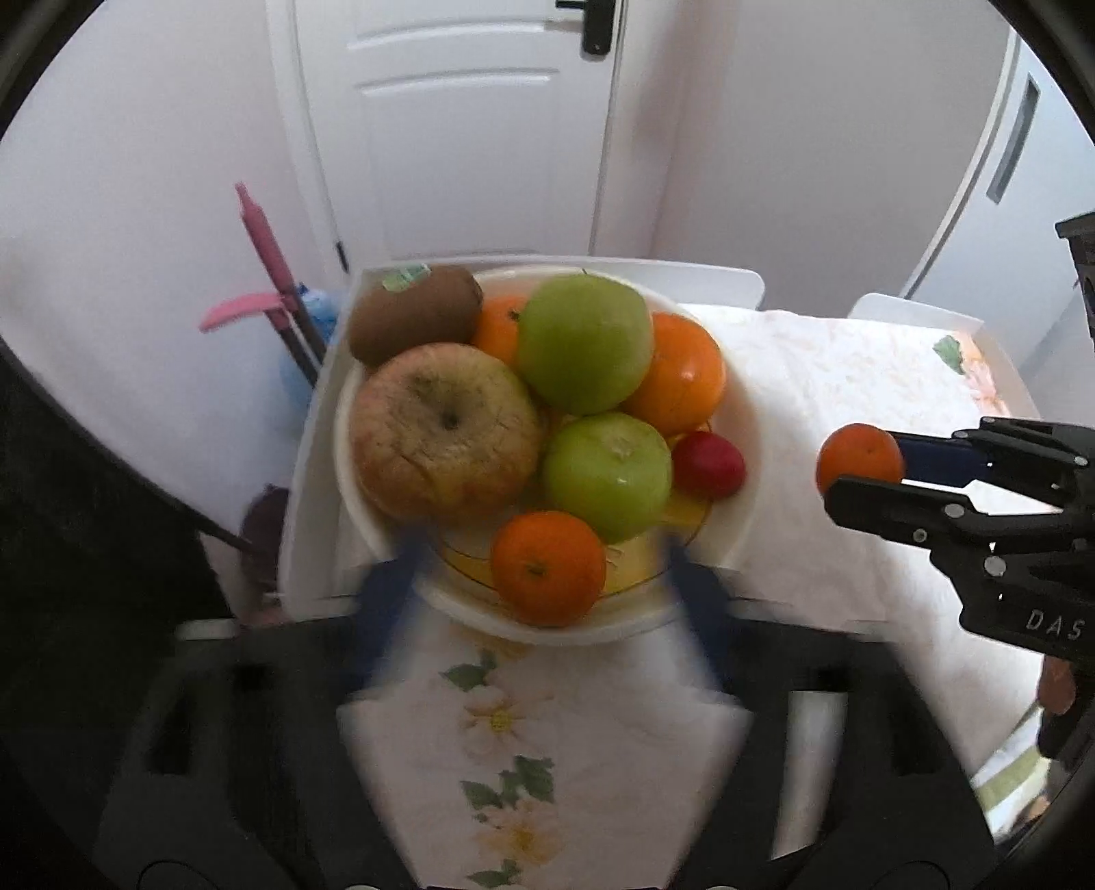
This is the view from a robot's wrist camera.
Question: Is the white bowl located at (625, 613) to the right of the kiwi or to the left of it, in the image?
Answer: right

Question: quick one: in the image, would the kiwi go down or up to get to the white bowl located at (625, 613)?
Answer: down

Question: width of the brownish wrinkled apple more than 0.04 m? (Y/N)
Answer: Y

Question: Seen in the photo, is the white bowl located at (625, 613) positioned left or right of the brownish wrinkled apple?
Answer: right

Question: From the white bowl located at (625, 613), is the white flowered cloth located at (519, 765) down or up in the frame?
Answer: down

